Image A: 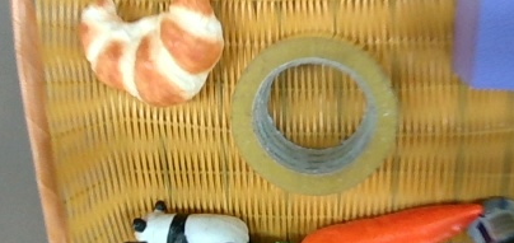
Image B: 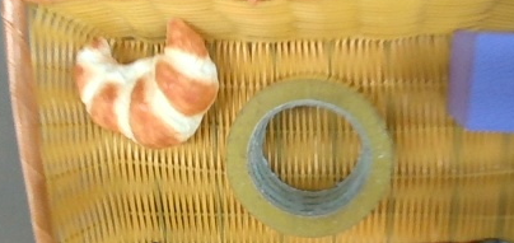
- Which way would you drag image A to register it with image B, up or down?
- down
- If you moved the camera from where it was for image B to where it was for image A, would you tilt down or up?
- down
